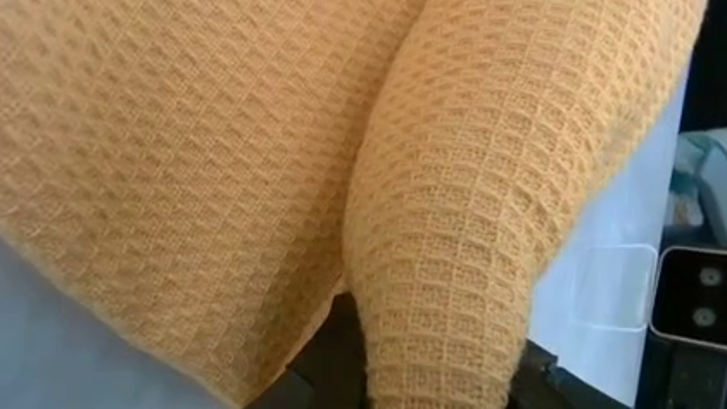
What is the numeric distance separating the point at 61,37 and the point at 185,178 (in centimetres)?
2.9

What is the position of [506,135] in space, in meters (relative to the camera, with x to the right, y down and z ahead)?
(0.021, -0.010, 0.084)

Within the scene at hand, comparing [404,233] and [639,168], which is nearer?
[404,233]

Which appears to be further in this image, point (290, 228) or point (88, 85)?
point (290, 228)

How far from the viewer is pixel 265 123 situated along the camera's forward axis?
0.356ft

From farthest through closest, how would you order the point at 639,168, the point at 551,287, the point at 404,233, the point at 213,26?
the point at 639,168 → the point at 551,287 → the point at 213,26 → the point at 404,233

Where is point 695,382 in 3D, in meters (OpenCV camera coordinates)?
(0.150, 0.081, 0.252)

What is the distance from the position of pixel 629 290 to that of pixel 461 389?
22.4 cm

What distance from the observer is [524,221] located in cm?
8.1

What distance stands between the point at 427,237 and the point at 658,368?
237 mm

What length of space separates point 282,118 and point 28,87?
4.5 cm

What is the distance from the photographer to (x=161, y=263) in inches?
3.78

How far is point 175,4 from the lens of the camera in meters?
0.097

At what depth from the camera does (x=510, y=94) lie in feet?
0.284

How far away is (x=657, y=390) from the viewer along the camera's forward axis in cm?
26.0

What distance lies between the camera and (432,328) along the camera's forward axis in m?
0.074

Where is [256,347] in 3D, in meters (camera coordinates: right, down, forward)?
(-0.021, 0.028, 0.108)

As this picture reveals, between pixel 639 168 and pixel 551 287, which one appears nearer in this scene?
pixel 551 287

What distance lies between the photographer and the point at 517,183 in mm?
82

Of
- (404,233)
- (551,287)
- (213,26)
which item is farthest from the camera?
(551,287)

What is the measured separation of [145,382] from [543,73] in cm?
8.5

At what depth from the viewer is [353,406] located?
62 millimetres

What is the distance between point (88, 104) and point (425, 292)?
2.36 inches
